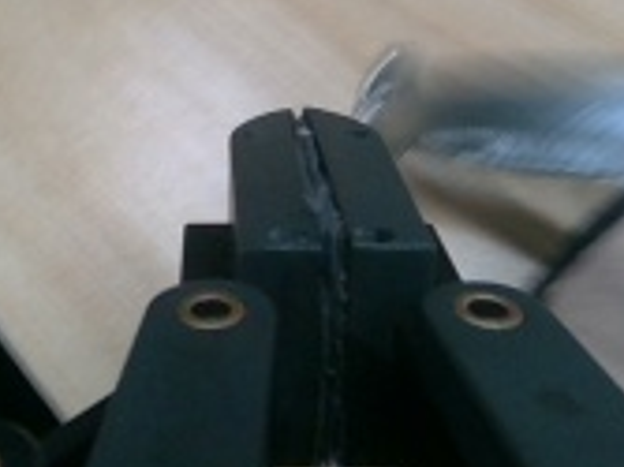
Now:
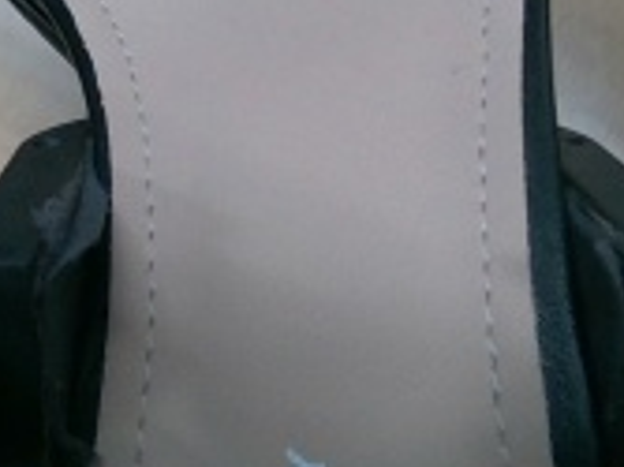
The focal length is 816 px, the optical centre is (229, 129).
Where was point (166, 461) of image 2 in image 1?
out of view
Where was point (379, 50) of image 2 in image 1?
out of view
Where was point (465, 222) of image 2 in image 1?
out of view
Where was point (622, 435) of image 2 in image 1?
on the gripper
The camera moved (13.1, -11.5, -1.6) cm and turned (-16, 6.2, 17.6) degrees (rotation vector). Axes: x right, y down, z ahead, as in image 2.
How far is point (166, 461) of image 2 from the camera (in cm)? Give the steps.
Match in image 1: out of view, so can't triangulate
Depth by eye: about 6.9 cm
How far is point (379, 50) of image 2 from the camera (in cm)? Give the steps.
Match in image 1: out of view, so can't triangulate
Depth by eye: about 8.2 cm
